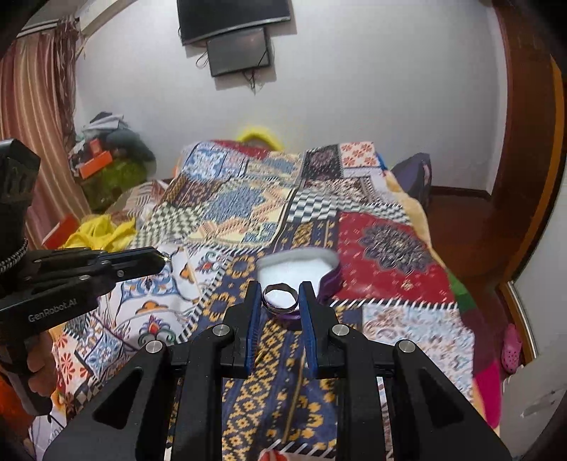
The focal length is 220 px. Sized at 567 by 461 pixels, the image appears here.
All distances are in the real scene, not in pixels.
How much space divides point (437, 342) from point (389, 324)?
0.183ft

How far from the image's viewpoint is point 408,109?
3.584 ft

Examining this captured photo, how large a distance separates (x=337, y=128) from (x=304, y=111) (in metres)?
0.24

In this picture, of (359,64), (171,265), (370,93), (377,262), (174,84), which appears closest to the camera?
(377,262)

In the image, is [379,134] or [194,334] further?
[379,134]

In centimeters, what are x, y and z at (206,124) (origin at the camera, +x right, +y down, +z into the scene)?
(-50.1, -78.8, 137.1)

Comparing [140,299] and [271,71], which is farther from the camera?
[271,71]

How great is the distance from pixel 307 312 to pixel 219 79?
155.6cm

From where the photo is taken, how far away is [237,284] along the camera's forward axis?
0.903 feet

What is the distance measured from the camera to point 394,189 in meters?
0.57

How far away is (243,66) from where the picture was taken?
1.04 metres

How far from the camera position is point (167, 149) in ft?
4.96

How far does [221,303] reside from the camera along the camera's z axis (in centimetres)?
25.1

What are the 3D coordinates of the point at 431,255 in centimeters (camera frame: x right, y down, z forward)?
(22.7, 3.0, 26.2)

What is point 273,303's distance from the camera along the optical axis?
201mm

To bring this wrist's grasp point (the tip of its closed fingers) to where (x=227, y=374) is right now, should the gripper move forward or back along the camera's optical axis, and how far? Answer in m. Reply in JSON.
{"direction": "back", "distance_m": 0.064}

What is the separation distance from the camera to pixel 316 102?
3.929ft

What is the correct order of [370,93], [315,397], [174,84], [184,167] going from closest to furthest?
[315,397], [184,167], [370,93], [174,84]

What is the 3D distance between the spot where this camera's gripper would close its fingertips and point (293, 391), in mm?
99

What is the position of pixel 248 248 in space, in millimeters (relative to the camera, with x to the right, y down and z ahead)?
(-42, 21, 336)

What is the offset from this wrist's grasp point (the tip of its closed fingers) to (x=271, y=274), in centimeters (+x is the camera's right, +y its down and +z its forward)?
(-0.6, 0.9, 12.1)

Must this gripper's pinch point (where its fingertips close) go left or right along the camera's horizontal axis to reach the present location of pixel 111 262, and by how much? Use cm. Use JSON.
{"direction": "left", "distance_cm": 10.8}

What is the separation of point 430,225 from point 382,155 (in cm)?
57.9

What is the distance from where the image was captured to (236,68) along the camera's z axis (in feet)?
3.45

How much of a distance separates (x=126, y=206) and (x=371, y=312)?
1251 millimetres

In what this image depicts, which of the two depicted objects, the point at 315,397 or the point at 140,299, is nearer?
the point at 315,397

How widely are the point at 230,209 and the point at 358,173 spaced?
0.44 metres
